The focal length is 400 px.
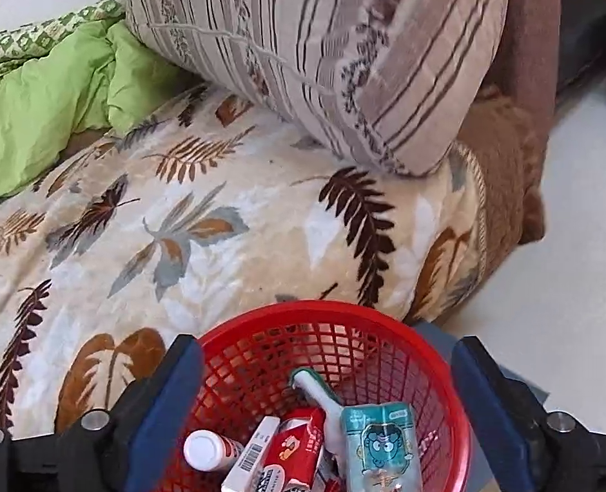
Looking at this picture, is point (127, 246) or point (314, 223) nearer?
point (314, 223)

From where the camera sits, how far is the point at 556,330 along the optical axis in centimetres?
66.6

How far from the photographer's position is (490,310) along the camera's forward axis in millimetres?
748

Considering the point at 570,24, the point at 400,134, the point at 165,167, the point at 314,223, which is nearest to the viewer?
the point at 400,134

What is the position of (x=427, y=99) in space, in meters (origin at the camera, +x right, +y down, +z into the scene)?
(0.103, -0.123, 0.304)

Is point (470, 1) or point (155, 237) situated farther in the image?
point (155, 237)

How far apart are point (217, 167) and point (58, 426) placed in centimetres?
36.2

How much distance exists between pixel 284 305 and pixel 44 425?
0.234 metres

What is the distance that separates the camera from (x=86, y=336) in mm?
316

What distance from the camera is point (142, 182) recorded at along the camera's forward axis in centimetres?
53.7

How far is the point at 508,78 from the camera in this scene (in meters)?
0.494

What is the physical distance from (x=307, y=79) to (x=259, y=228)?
153 millimetres

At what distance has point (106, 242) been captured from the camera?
43.4cm

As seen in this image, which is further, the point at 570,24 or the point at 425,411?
the point at 570,24

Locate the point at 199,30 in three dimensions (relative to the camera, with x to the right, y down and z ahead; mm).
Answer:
(-169, -339, 547)

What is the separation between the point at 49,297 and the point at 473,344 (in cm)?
42.8

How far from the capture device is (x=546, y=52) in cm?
50.3

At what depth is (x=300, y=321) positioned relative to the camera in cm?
29.2

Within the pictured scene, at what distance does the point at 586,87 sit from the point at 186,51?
1761 mm

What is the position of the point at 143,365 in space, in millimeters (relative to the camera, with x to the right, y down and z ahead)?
(-130, 97, 293)

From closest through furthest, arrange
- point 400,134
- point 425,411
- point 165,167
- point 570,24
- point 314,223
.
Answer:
1. point 425,411
2. point 400,134
3. point 314,223
4. point 165,167
5. point 570,24

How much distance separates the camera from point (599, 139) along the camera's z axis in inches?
42.99

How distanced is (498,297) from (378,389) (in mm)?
580
